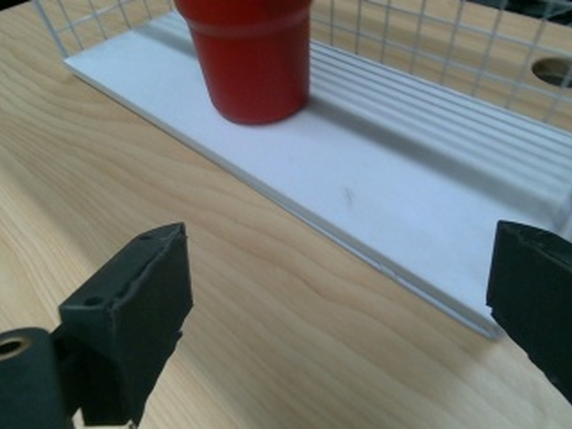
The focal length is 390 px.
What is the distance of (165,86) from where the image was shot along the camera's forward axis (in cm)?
30.6

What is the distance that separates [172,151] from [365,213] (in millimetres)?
148

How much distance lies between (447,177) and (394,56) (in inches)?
6.62

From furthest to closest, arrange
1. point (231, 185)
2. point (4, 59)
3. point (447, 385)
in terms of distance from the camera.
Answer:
point (4, 59) > point (231, 185) > point (447, 385)

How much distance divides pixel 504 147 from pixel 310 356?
176 mm

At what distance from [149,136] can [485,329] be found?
0.251m

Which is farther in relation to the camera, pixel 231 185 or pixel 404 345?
pixel 231 185

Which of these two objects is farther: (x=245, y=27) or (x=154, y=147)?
(x=154, y=147)

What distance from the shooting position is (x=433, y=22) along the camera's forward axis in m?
0.377

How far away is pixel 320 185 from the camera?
0.743ft

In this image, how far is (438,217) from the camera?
8.09 inches

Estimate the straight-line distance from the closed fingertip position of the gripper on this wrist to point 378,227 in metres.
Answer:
0.099

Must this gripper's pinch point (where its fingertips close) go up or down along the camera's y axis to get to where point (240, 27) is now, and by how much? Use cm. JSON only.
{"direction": "up", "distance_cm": 10.7}

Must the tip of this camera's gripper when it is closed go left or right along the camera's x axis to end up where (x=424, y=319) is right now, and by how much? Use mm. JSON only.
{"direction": "right", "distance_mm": 53}

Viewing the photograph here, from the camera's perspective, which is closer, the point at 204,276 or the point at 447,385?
the point at 447,385

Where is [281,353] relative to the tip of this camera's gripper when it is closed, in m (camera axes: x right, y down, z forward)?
(-0.016, 0.058, 0.069)

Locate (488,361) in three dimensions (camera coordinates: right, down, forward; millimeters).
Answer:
(91, 66, 170)

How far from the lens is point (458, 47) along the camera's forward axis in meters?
0.344

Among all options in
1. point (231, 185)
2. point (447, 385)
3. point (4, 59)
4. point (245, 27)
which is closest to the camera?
point (447, 385)

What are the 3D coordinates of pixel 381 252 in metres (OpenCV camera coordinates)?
(0.049, 0.019, 0.195)

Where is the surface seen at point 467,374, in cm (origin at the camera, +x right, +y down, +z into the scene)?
(8.0, 7.1, 16.7)

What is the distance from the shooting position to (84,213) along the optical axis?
247 millimetres

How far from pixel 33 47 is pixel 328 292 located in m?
0.394

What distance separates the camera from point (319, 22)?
0.388m

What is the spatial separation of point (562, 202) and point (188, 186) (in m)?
0.222

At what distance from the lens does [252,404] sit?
6.60 inches

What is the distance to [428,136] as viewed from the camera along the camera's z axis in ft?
0.804
